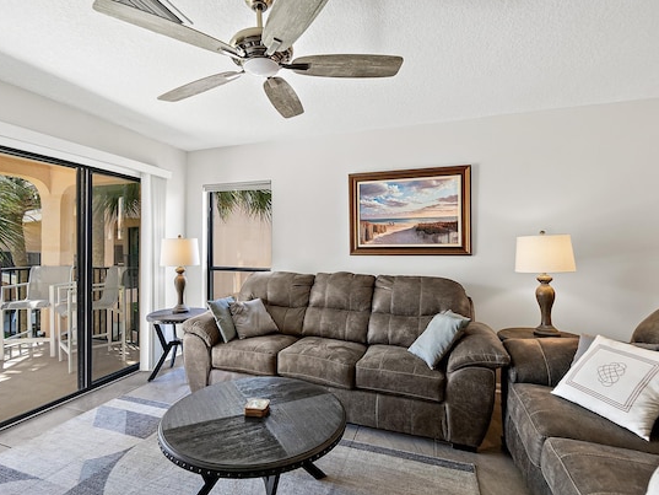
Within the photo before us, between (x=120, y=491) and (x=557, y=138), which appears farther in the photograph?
(x=557, y=138)

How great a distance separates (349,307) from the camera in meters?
3.24

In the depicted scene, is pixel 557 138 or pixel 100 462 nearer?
pixel 100 462

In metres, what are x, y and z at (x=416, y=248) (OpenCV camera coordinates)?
(0.83, 0.01, 3.48)

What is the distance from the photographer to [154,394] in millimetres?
3054

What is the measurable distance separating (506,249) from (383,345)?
1.43 meters

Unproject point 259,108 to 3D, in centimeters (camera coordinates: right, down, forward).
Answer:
(-61, -119, 306)

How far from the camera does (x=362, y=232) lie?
3.64 metres

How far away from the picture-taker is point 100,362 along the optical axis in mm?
3369

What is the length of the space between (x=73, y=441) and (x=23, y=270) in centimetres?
136

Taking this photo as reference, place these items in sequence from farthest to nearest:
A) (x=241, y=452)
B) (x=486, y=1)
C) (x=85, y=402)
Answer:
(x=85, y=402)
(x=486, y=1)
(x=241, y=452)

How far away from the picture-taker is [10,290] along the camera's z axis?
8.52 ft

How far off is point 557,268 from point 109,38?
3.24 metres

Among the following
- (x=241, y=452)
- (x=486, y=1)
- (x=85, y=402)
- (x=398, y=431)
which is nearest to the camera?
(x=241, y=452)

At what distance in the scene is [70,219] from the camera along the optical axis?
307 cm

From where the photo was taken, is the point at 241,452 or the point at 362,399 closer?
the point at 241,452

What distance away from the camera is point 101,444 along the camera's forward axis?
7.42 feet

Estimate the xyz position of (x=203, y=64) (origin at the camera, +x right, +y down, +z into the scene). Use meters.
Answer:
(-0.82, -1.19, 2.29)

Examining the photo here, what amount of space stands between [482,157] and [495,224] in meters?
0.61

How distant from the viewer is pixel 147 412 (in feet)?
8.96

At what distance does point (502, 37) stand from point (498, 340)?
6.07 ft

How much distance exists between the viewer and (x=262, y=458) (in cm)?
138

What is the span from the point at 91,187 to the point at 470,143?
11.6ft
